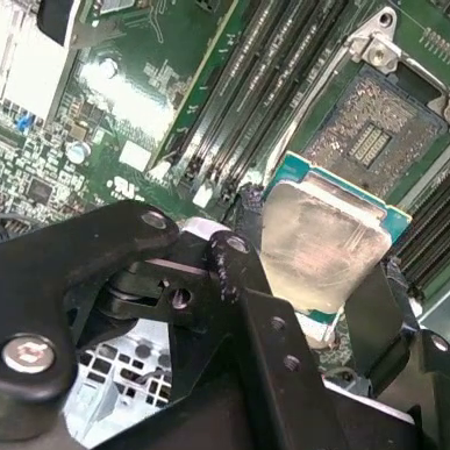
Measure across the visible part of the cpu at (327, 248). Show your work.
Actual size ≈ 4.0 cm
Opposite edges: (262, 209), (367, 272)
Size in pixels = √((367 - 262)² + (272 - 209)²) = 122 px
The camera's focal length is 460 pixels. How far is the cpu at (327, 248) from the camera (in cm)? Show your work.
Distance = focal length · actual size / size in pixels = 460 · 4.0 / 122 = 15.1 cm
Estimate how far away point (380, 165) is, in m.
0.230
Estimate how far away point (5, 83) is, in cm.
20.4
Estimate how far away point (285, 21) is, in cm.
19.4
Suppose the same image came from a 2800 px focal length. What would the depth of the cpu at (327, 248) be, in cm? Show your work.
Distance = focal length · actual size / size in pixels = 2800 · 4.0 / 122 = 91.8 cm
